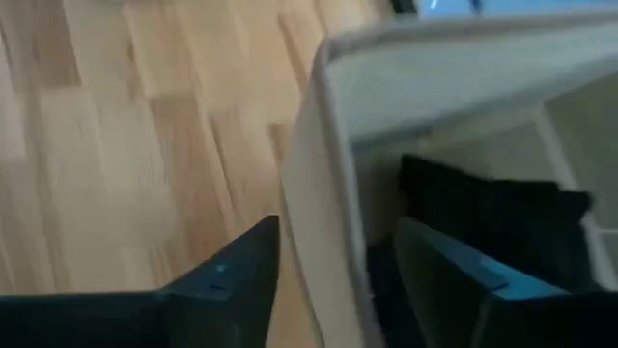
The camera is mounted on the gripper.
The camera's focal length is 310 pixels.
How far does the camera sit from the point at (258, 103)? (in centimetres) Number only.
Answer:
29.5
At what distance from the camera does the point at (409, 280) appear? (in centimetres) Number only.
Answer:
9.3
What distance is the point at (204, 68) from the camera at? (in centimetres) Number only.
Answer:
28.7
